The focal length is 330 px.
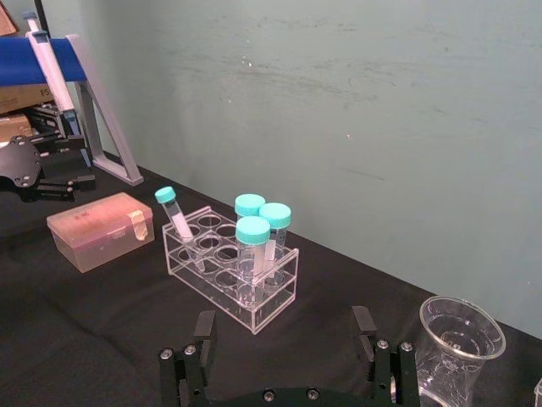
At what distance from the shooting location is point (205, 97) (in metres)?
1.066

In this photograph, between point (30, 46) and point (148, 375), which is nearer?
point (148, 375)

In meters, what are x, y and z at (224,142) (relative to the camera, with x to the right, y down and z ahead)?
(-0.146, -0.204, 1.091)

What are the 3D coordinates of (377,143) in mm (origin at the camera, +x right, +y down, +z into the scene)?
(250, -141, 774)

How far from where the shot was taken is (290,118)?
0.898 meters

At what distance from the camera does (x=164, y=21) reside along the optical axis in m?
1.048

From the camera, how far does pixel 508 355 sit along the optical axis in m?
0.343

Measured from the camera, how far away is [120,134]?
2.110 ft

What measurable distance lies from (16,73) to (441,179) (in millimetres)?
794

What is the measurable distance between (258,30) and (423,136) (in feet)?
1.613

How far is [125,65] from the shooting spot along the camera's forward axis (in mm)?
1266

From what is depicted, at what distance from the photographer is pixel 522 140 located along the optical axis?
1.961 feet

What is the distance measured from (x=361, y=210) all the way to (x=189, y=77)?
2.263 ft

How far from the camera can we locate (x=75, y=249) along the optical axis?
0.417 metres

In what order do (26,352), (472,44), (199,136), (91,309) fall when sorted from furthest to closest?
1. (199,136)
2. (472,44)
3. (91,309)
4. (26,352)

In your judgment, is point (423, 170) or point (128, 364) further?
point (423, 170)

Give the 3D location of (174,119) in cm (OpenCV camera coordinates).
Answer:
(-34.4, -30.7, 121.0)

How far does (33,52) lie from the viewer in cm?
50.9

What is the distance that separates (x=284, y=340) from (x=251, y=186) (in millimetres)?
768

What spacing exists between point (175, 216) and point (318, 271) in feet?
0.671

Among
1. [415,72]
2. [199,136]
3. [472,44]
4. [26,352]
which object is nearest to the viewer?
[26,352]

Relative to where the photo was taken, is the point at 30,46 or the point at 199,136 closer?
the point at 30,46

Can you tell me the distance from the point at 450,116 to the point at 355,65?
0.230 metres
